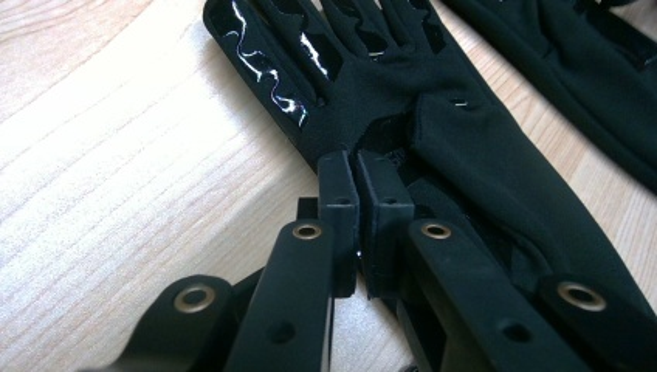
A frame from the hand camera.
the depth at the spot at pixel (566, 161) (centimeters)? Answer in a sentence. The distance between the lens and the spot at pixel (566, 161) is 16.3 centimeters.
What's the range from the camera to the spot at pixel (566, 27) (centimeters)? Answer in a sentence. The distance from the camera to the spot at pixel (566, 27) is 17.3 centimeters.
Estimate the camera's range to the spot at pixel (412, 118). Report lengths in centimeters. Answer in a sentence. The z-distance from the camera to the spot at pixel (412, 118) is 12.5 centimeters.
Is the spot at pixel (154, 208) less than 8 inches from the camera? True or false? True
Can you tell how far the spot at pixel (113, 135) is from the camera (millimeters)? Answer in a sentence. In this image, the depth of the spot at pixel (113, 135) is roughly 104 millimeters.
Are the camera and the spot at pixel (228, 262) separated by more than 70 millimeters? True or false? True
